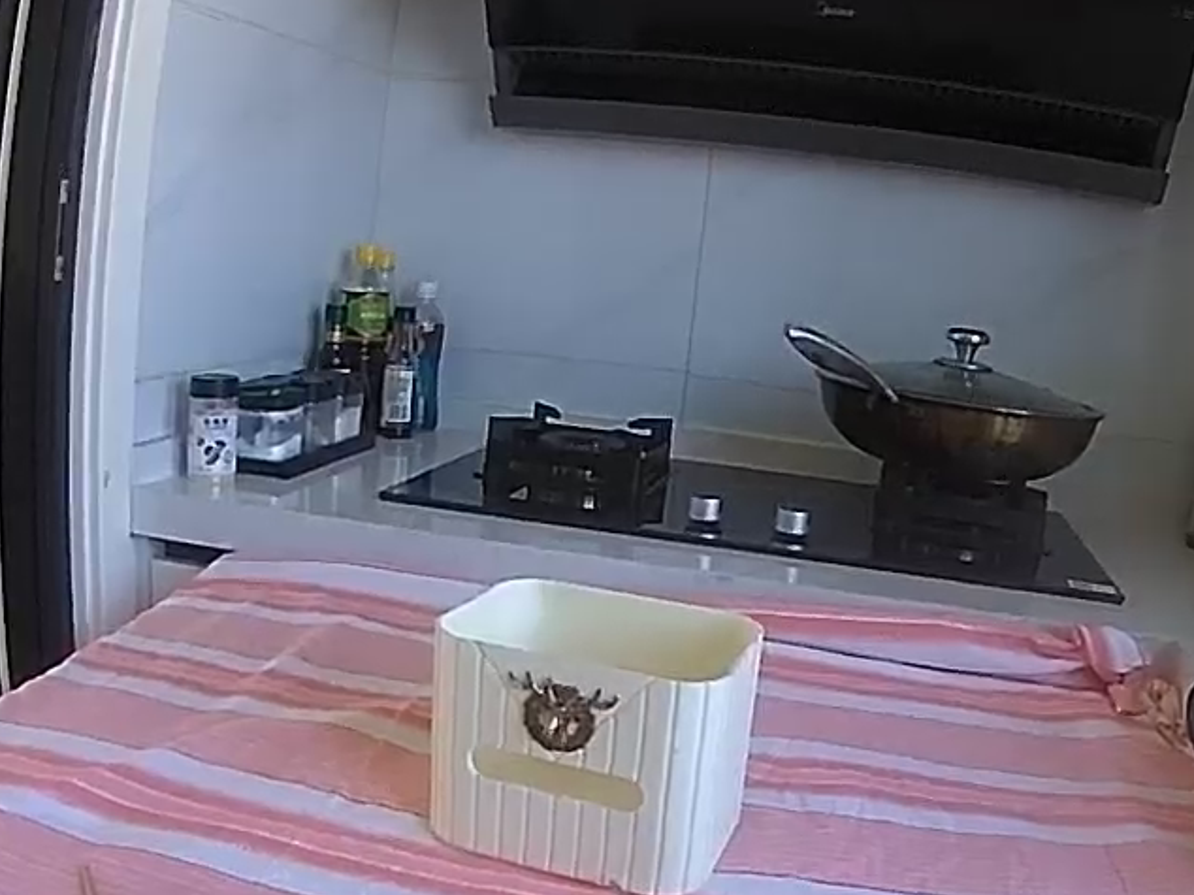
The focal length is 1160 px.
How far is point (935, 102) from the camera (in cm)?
131.9
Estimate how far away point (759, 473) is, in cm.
147.3
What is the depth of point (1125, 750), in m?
0.84
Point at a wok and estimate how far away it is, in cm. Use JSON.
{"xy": [944, 419], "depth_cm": 113.1}
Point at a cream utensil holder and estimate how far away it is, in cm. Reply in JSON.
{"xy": [588, 733], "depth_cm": 57.1}
